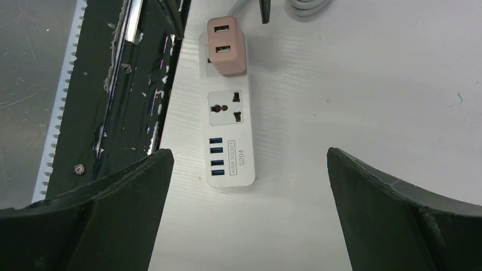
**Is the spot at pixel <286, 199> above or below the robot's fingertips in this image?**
below

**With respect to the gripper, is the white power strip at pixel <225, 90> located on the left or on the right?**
left

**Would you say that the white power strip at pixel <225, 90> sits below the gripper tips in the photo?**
no

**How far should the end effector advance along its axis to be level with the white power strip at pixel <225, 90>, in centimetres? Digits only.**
11.4

